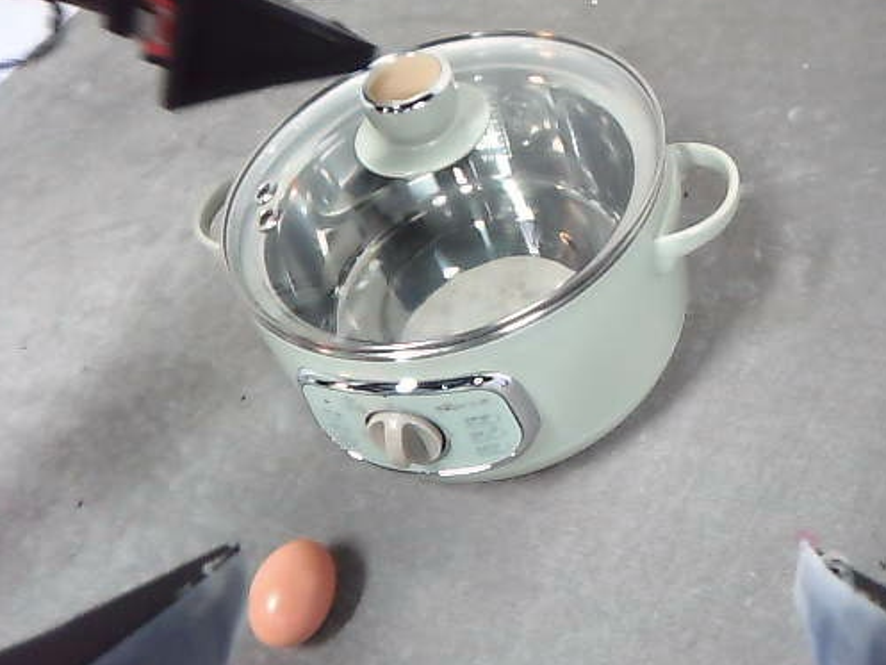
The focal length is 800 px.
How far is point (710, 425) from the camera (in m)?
0.462
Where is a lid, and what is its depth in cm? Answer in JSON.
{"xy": [441, 154], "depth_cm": 38.5}
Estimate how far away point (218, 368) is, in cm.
57.3
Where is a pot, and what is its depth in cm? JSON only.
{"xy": [457, 245], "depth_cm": 54.7}
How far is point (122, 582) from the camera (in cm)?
48.9
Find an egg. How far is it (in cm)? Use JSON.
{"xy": [295, 582], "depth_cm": 42.3}
